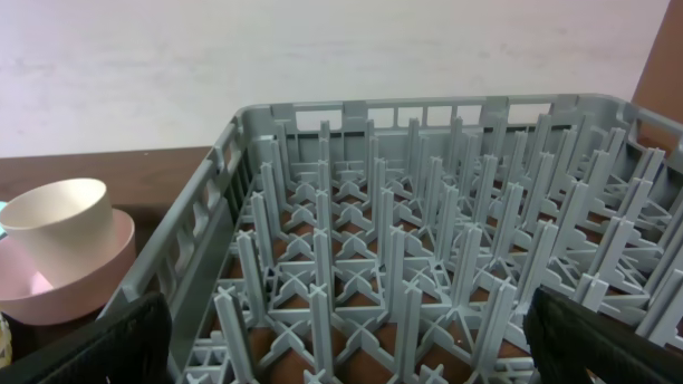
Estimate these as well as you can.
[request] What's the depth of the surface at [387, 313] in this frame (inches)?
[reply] 11.2 in
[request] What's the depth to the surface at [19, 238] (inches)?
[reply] 10.8 in
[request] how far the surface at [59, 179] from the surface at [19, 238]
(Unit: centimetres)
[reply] 29.6 cm
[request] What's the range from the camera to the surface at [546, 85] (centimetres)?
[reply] 59.1 cm
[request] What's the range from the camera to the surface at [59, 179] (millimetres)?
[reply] 516 mm
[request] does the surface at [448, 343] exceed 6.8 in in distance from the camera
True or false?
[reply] true
